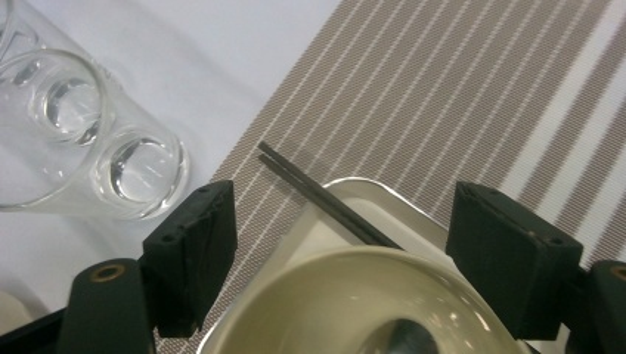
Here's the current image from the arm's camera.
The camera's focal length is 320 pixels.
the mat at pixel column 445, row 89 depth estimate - 20.4 cm
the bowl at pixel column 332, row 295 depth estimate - 15.5 cm
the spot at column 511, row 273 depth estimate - 7.1 cm
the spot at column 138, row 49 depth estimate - 24.0 cm
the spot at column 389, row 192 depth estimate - 19.3 cm
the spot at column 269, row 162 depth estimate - 20.2 cm
